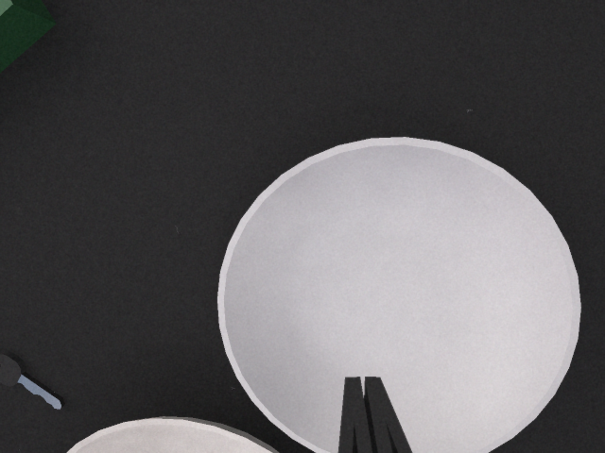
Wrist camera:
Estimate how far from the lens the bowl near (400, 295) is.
18.5cm
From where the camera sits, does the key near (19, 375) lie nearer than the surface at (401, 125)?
no
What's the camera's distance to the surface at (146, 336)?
21.3cm
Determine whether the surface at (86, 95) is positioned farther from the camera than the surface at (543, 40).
yes
